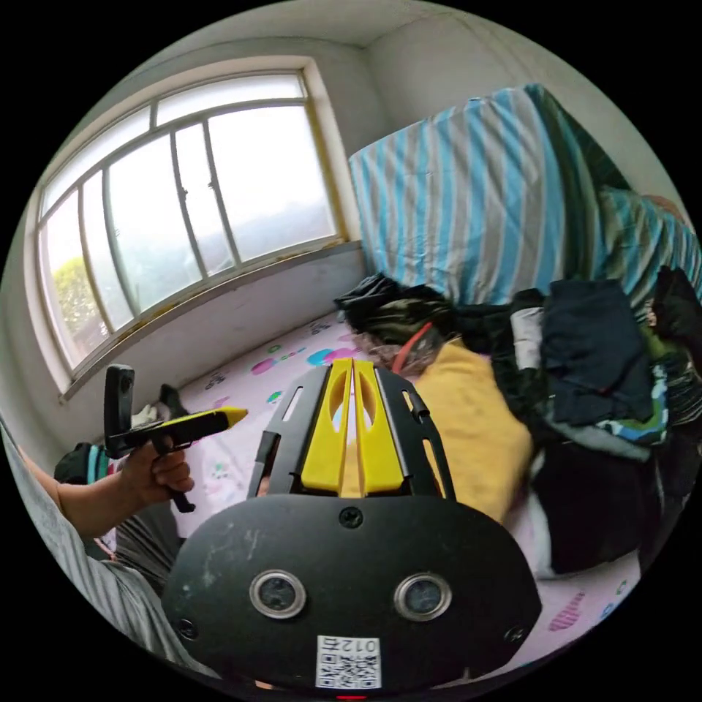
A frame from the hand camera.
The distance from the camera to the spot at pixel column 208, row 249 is 112 cm.
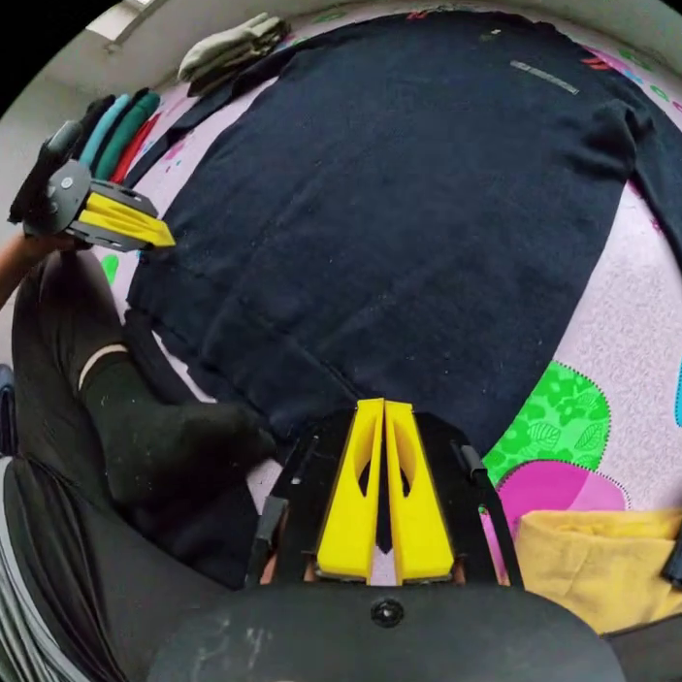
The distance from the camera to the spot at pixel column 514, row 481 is 17 cm.
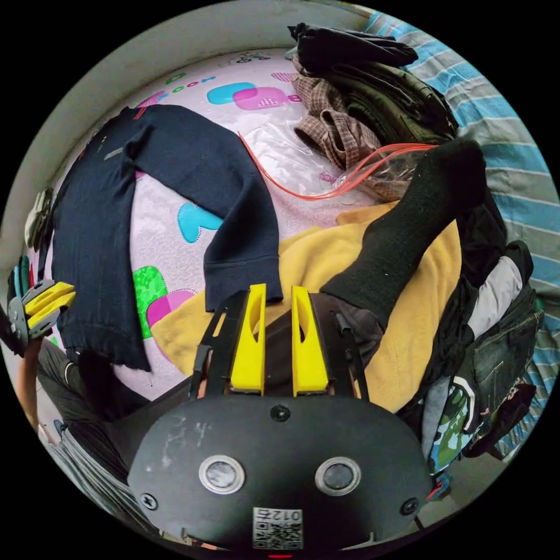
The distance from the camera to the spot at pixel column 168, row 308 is 28 cm.
